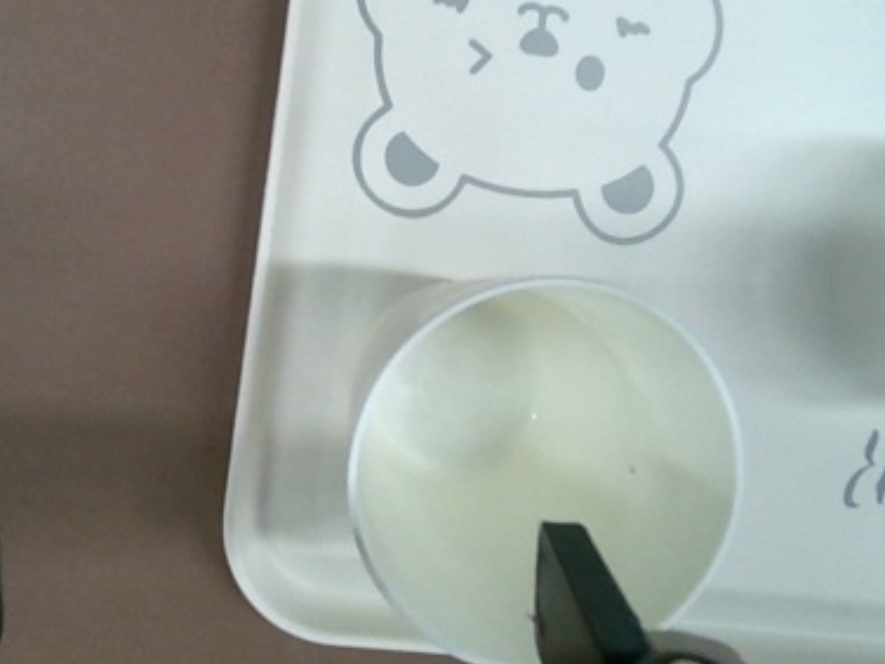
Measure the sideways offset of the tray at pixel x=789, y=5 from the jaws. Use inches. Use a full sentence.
With respect to the gripper tips, the lateral displacement of the tray at pixel x=789, y=5 is 5.6 inches to the right.

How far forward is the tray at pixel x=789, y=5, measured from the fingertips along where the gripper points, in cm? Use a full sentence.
Measured along the approach axis, the fingertips are short of the tray at pixel x=789, y=5 by 10.3 centimeters.

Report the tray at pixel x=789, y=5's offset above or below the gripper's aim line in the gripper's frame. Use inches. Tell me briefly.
Move 4.6 inches up.

